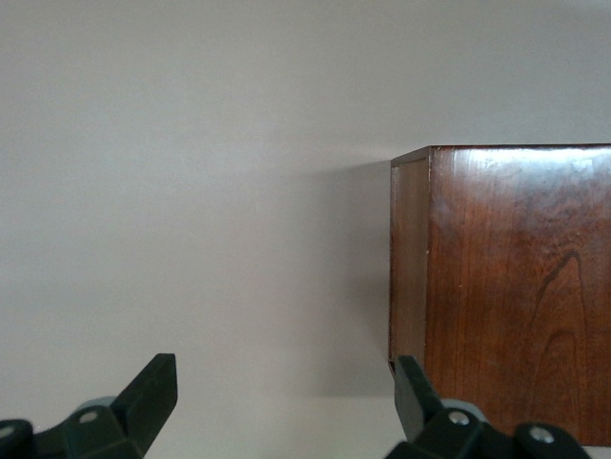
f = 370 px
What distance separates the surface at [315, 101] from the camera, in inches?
about 23 inches
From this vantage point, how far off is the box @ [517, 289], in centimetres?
about 40 centimetres
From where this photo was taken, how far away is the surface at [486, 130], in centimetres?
about 59 centimetres
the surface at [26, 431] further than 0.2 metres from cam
no
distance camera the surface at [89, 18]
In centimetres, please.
about 59 centimetres
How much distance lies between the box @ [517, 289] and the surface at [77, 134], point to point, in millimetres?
about 676 millimetres
